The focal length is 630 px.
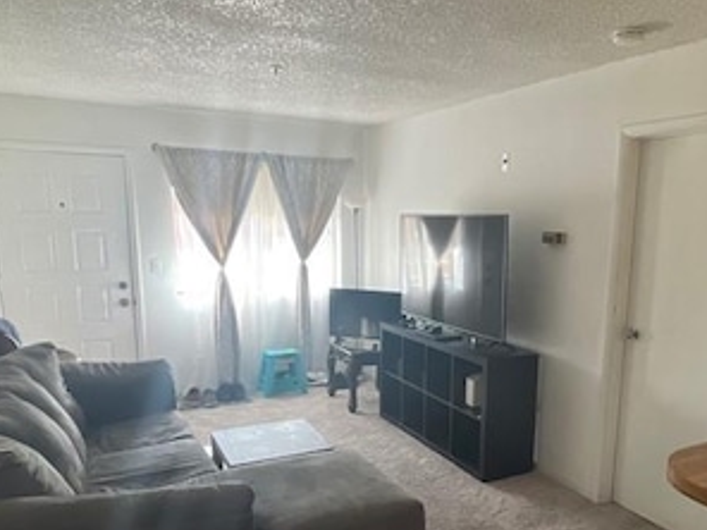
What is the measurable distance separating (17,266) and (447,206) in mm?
3210

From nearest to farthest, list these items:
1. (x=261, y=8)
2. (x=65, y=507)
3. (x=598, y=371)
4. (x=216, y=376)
(x=65, y=507) → (x=261, y=8) → (x=598, y=371) → (x=216, y=376)

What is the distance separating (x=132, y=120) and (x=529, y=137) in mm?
3137

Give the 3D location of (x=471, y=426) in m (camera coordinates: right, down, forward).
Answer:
(0.77, 1.04, 3.87)

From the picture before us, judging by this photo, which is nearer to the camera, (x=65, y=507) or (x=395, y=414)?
(x=65, y=507)

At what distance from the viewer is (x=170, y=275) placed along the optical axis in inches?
216

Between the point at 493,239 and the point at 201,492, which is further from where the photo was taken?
the point at 493,239

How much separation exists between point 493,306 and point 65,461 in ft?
7.74

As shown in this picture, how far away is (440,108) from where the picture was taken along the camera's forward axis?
479cm

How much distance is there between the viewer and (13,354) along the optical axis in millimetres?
3404

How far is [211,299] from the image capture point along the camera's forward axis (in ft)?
18.5

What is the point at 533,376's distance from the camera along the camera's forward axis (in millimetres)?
3674

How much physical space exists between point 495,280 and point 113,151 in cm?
322

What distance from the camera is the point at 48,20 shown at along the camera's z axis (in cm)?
306

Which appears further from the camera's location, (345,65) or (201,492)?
(345,65)

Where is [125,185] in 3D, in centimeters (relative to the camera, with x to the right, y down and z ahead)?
(-171, -57, 535)

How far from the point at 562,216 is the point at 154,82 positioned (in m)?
2.64

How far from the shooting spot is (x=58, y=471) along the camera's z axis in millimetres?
2420

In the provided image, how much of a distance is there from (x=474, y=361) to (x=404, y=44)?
1787 millimetres

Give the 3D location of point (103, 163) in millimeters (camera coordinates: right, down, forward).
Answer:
(-1841, -726, 5294)

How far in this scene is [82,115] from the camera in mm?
5224

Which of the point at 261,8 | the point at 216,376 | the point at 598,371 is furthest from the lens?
the point at 216,376

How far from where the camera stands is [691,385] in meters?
2.80
